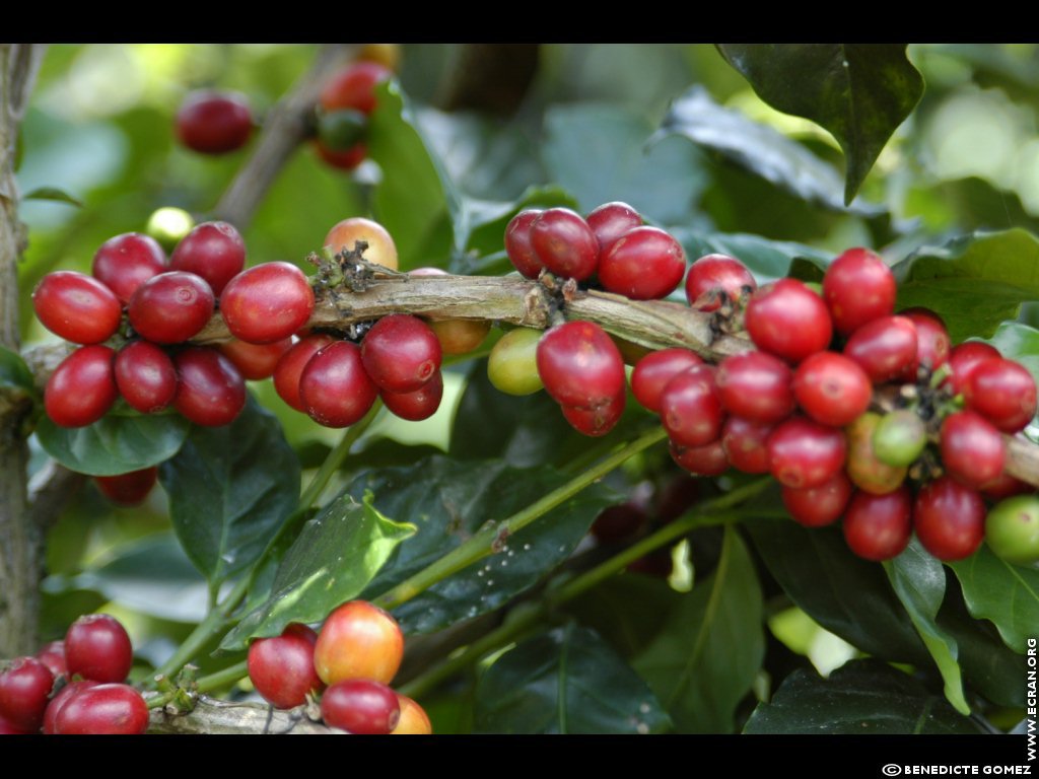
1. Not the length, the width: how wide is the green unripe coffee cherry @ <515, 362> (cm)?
1.1 centimetres
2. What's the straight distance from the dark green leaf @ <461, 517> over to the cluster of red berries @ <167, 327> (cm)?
6.3 centimetres
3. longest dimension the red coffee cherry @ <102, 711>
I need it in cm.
1.4 centimetres
